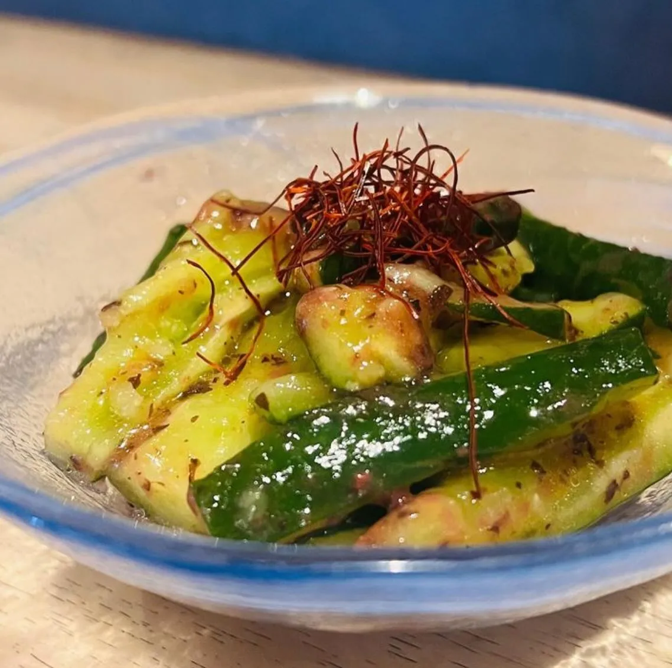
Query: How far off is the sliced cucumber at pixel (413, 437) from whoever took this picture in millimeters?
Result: ~174 millimeters
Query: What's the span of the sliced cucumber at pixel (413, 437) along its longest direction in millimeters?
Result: ~65 millimeters
